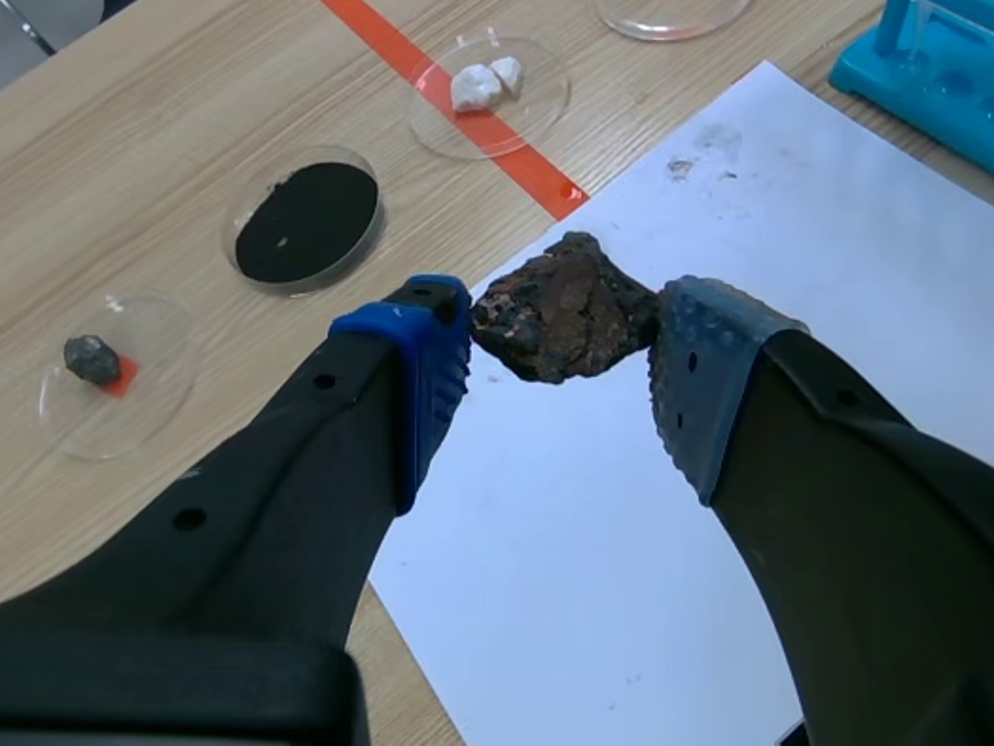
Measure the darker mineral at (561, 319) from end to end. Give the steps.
Actual size ≈ 3.0 cm
Edges: (499, 359), (626, 278)
Size in the image = √((626 − 499)² + (359 − 278)²) = 151 px
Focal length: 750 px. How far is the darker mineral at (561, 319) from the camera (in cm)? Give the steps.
Depth = focal length × actual size / size in the image = 750 × 3.0 / 151 = 14.9 cm
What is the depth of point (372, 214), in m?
0.381
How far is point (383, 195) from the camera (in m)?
0.391
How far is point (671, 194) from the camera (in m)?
0.350
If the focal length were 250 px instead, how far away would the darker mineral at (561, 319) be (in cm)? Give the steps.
Depth = focal length × actual size / size in the image = 250 × 3.0 / 151 = 5.0 cm
